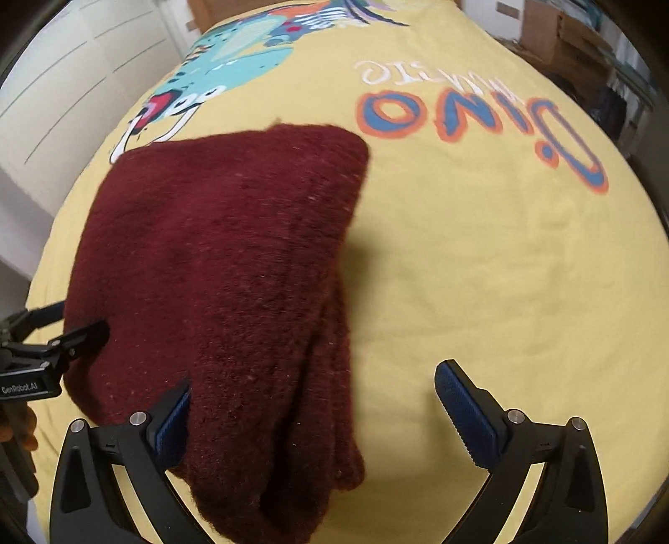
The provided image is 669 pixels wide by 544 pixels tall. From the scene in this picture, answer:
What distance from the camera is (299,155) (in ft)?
0.363

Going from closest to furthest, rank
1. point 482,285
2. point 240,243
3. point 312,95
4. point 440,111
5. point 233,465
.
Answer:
point 233,465, point 240,243, point 482,285, point 440,111, point 312,95

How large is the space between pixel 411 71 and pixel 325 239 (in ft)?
1.279

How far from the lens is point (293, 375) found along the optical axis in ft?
0.307

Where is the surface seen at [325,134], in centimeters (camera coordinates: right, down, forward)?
(-0.3, -7.7, 11.5)

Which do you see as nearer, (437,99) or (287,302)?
(287,302)

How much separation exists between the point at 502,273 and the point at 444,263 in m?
0.045

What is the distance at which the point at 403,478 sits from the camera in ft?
0.393

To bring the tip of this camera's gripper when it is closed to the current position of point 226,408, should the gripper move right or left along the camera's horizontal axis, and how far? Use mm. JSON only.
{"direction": "left", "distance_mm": 36}

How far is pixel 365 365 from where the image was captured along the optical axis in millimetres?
152

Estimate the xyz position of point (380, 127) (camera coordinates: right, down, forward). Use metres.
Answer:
(0.051, -0.163, 0.226)

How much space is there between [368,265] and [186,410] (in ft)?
0.458

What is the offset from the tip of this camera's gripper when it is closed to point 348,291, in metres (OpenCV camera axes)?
(0.010, -0.033, 0.042)

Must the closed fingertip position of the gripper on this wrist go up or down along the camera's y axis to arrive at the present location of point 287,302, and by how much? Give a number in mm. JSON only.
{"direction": "up", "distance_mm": 31}

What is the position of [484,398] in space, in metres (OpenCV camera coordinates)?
(0.055, 0.040, 0.075)

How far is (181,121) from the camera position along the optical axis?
336 millimetres

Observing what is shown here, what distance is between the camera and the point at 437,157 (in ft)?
0.659

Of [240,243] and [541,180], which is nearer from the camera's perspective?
[240,243]

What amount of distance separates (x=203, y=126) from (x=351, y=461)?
1.413 ft

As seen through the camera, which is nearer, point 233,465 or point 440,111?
point 233,465

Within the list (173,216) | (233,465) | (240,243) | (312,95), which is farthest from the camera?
(312,95)

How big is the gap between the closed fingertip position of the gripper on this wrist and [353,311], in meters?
0.044

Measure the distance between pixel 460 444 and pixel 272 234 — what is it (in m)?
0.155

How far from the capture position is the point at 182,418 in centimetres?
7.1

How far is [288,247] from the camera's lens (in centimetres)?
9.4

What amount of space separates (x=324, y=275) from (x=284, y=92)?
1.151 ft

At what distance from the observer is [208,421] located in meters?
0.073
